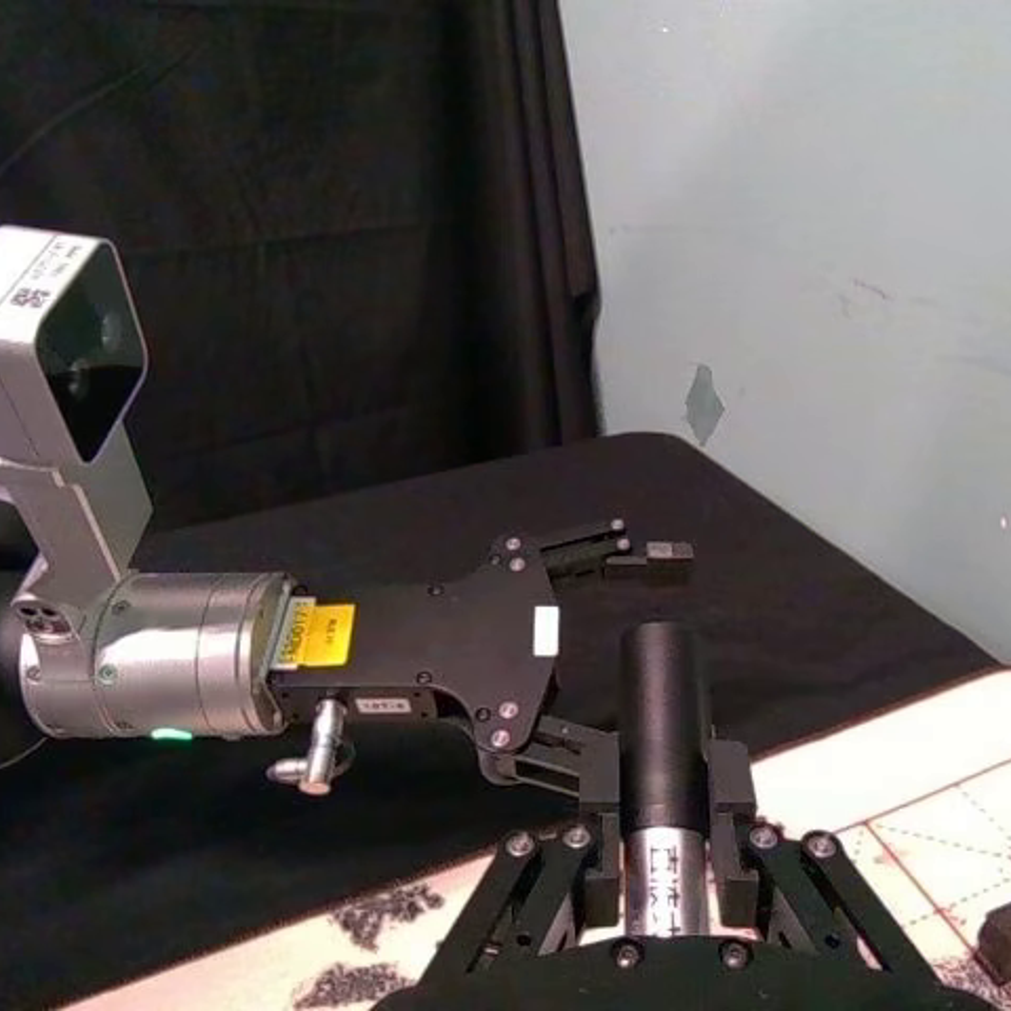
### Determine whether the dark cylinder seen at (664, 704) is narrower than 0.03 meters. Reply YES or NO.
YES

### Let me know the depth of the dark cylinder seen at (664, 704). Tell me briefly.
Looking through the camera, the dark cylinder seen at (664, 704) is about 0.156 meters away.

